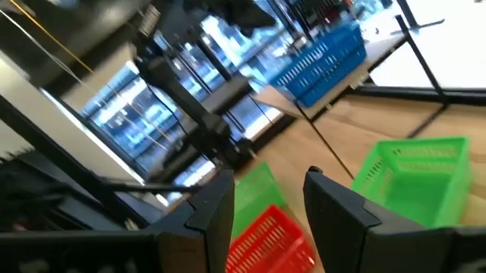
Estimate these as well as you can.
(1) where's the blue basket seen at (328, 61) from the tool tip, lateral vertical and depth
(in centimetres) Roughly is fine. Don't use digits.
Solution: Eleven centimetres to the right, three centimetres up, twenty-eight centimetres forward
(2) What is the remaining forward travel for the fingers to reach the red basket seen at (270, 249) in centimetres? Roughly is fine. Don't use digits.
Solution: Twenty-three centimetres
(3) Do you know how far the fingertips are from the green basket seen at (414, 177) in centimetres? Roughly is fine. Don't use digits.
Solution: Thirty-three centimetres
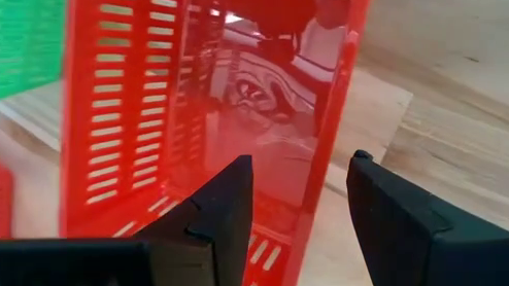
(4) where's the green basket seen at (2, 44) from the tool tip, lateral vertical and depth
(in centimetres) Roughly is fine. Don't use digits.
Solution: Fifteen centimetres to the left, three centimetres up, eight centimetres forward
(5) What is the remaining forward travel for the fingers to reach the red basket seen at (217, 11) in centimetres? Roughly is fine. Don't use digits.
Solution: Seven centimetres
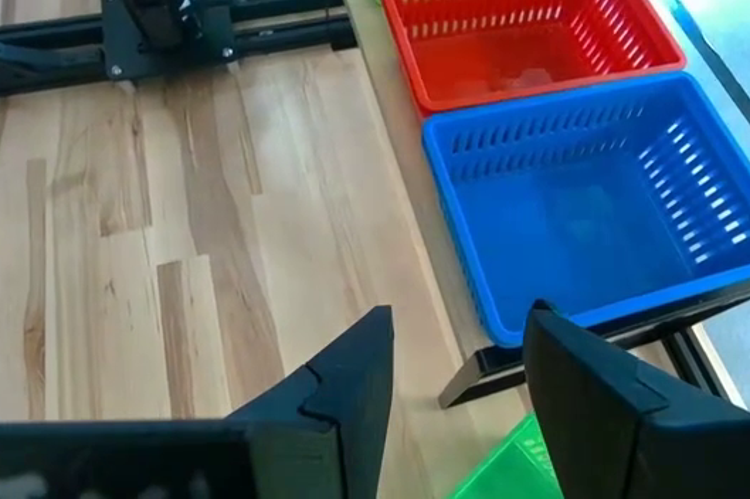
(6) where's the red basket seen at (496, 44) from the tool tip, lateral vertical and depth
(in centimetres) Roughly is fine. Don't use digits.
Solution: Five centimetres to the right, eight centimetres up, thirty-two centimetres forward
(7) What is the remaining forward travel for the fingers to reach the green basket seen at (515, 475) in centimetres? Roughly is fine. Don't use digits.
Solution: Seventeen centimetres
